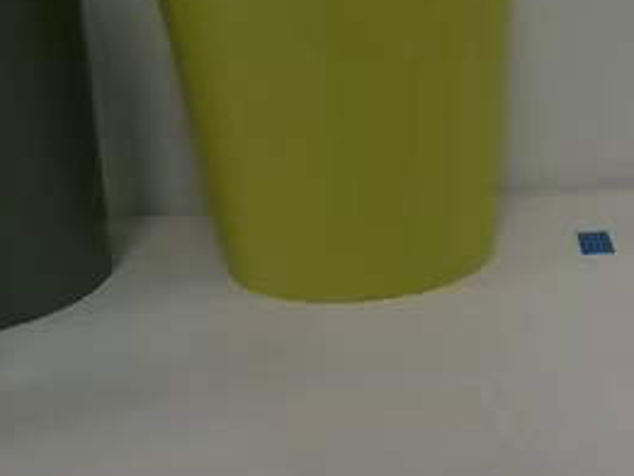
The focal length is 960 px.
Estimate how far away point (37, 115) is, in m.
0.471
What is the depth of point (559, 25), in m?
0.615
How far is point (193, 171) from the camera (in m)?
0.645
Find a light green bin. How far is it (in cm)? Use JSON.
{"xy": [338, 23], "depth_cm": 43.1}
